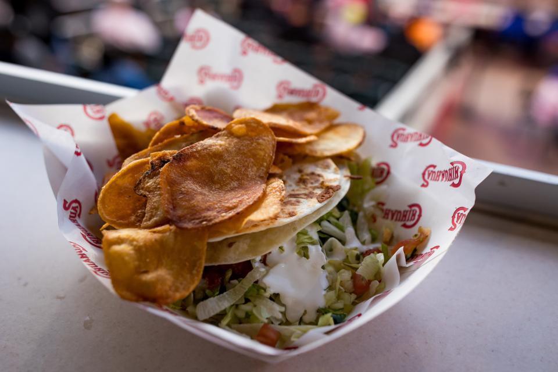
From the camera, how far is the shredded lettuce at (228, 296)?
(a) 35.1 cm (b) 16.0 cm (c) 7.3 cm (d) 77.0 cm
a
Calculate the distance from the flour tortilla at (270, 235) to the shredded lettuce at (228, 296).
(a) 3.5 cm (b) 1.3 cm (c) 2.1 cm
a
Distance of the white sour cream from the lens?
(a) 36.2 cm (b) 18.3 cm
a
